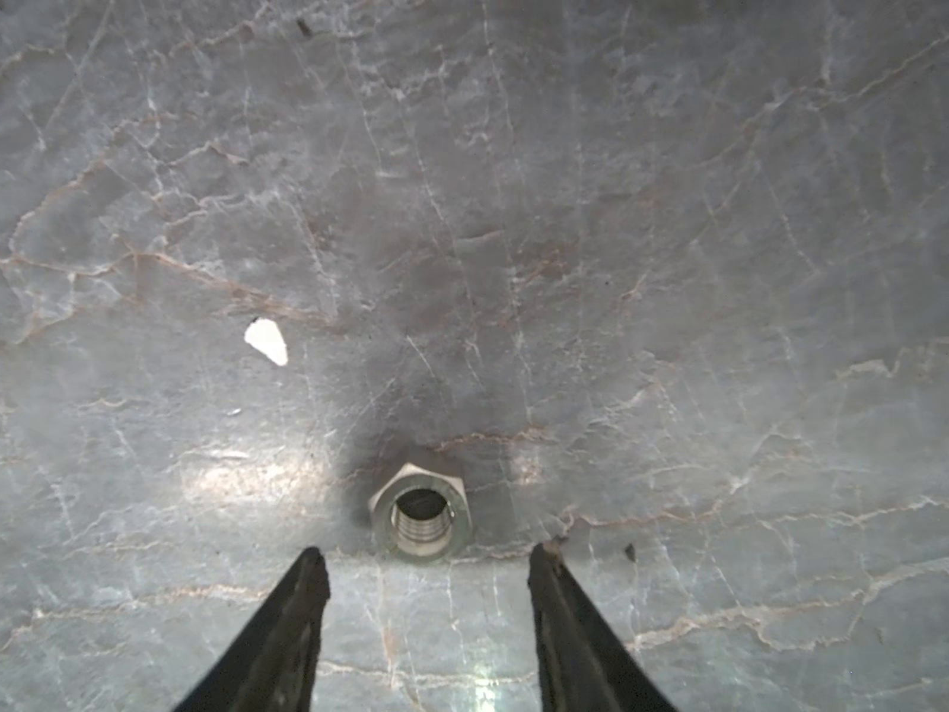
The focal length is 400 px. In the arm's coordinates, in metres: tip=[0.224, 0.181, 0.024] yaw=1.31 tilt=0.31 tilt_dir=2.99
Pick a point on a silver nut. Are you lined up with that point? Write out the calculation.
Silver nut: pixel (419, 508)
Where the gripper would land: (421, 533)
Offset right in the image ≈ 0.000 m
Offset up in the image ≈ 0.005 m
Image right, in the arm's axes = (cos(yaw), sin(yaw)) = (cos(1.31), sin(1.31)) = (0.258, 0.966)
Image up, in the arm's axes = (-sin(yaw), cos(yaw)) = (-0.966, 0.258)
Move = offset right × image right + offset up × image up = 0.000 × (0.258, 0.966) + 0.005 × (-0.966, 0.258) = (-0.005, 0.001) m
Goal = tip + move = (0.224, 0.181) + (-0.005, 0.001) = (0.219, 0.182) m
Length of the move = √((-0.005)² + 0.001²) = 0.005 m
Lined up (within 0.02 m)? 0.005 < 0.02, so yes
